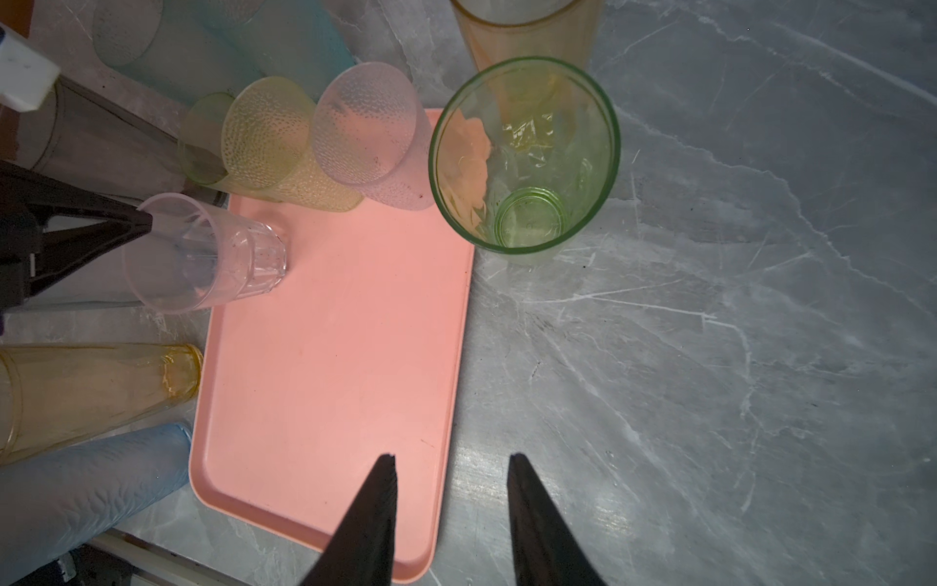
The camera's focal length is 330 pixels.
Suppose the dimpled pinkish tumbler were carried across to the other side of the gripper. Would the gripper then be to the left of it, as the camera sees it?
=> yes
Sweeping right in the camera image, does the gripper travel toward or away from the dimpled pinkish tumbler?
=> away from
